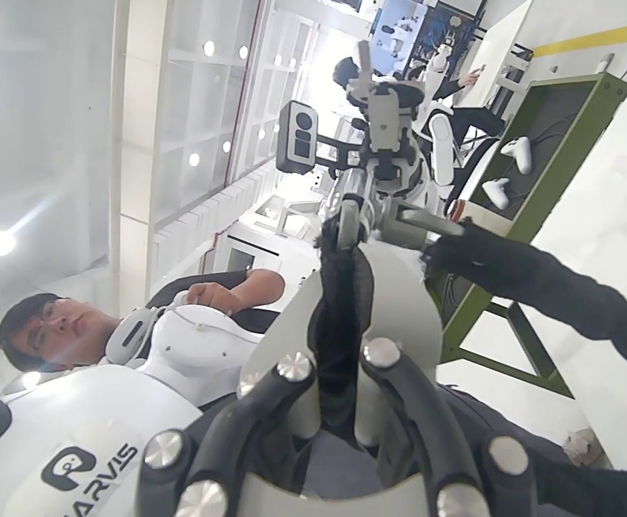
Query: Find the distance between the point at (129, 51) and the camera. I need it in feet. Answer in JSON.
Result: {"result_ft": 14.2}
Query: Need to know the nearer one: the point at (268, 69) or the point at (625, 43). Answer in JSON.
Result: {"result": "point at (625, 43)"}
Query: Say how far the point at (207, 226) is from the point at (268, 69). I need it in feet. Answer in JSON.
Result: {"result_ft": 10.3}
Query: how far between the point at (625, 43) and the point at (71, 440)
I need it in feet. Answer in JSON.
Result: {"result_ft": 9.0}
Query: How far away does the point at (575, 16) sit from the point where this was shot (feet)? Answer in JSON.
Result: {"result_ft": 7.9}
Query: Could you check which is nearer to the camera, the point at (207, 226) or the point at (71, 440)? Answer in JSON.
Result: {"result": "point at (71, 440)"}
